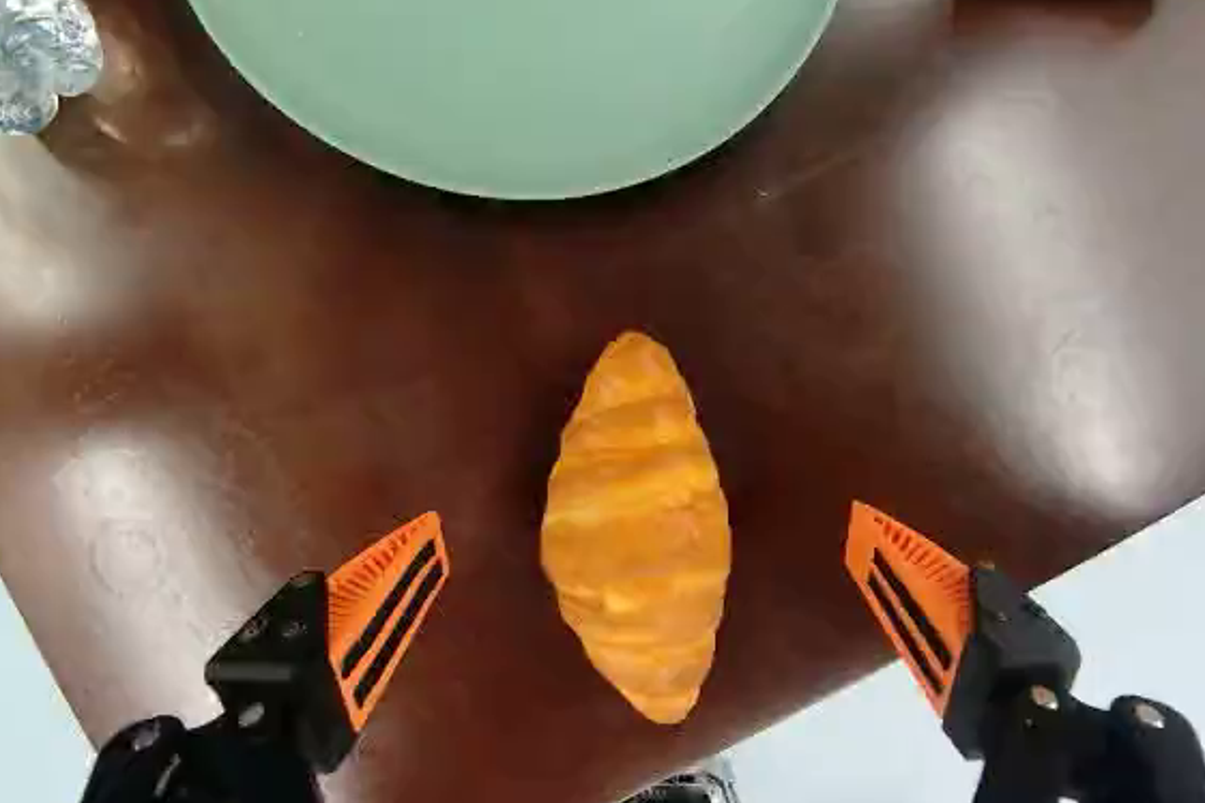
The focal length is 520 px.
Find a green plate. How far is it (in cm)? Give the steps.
Position in the image: (488, 37)
Opposite edges: (213, 38), (817, 38)
Span in pixels = 817 - 213 = 604 px
Actual span ≈ 21.3 cm
Distance from the camera = focal length × actual span / span in pixels = 520 × 21.3 / 604 = 18.3 cm
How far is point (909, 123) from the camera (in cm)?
21.3
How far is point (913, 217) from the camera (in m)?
0.215
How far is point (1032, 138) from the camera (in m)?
0.218
